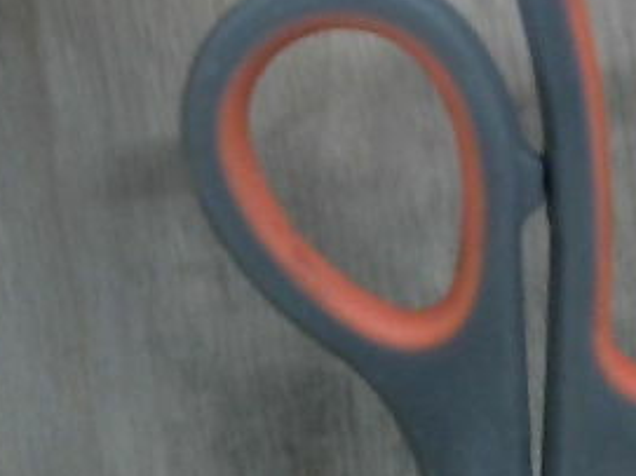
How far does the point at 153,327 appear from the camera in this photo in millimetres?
199

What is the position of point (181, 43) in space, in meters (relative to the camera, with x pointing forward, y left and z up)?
(0.188, 0.023, 0.033)

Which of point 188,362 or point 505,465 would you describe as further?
point 188,362

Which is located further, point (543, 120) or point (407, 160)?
point (407, 160)

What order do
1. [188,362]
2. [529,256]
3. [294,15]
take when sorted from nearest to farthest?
[294,15] → [529,256] → [188,362]

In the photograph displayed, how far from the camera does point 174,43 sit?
18.8 cm

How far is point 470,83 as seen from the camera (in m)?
0.129

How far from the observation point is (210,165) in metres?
0.135

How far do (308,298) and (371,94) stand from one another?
58mm

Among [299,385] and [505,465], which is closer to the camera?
[505,465]

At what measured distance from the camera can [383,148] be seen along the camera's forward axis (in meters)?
0.183

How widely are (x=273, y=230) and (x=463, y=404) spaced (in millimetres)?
32

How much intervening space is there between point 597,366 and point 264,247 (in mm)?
44

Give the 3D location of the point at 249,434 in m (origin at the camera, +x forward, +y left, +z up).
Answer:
(0.199, 0.012, -0.035)

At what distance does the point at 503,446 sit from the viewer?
13.7cm

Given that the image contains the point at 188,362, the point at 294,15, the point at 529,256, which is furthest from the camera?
the point at 188,362

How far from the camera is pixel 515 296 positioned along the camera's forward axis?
0.436 feet

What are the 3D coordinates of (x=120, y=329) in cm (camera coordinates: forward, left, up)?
(20.0, 3.4, -1.6)

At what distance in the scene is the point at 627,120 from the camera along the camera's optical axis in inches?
6.83

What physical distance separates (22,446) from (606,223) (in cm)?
12.4

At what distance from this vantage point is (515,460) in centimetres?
13.8

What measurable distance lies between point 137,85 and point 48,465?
72mm
